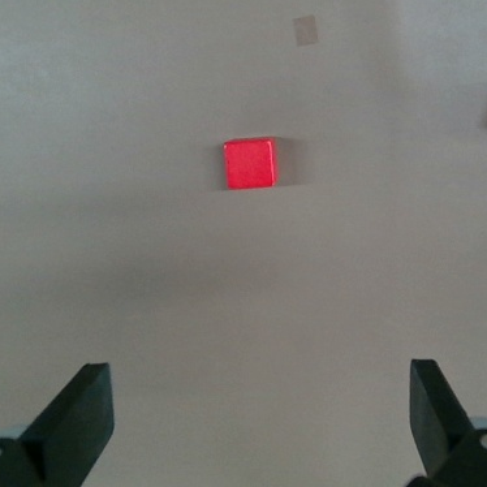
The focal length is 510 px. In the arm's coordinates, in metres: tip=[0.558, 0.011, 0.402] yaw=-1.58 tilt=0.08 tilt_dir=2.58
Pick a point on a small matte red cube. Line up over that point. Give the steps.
Small matte red cube: at (249, 155)
Going straight down, the gripper lands at: (303, 177)
Error right in the picture: about -0.054 m
Error up in the picture: about 0.031 m
Picture right, in the arm's axes = (cos(yaw), sin(yaw)) = (cos(-1.58), sin(-1.58)) = (-0.009, -1.000)
Picture up, in the arm's axes = (-sin(yaw), cos(yaw)) = (1.000, -0.009)
Move = error right * picture right + error up * picture up = -0.054 * (-0.009, -1.000) + 0.031 * (1.000, -0.009) = (0.031, 0.054) m
New position = tip + move = (0.558, 0.011) + (0.031, 0.054) = (0.589, 0.065) m
Distance to move = sqrt(0.031^2 + 0.054^2) = 0.062 m
Already lined up (within 0.02 m)? 0.062 >= 0.02, so no
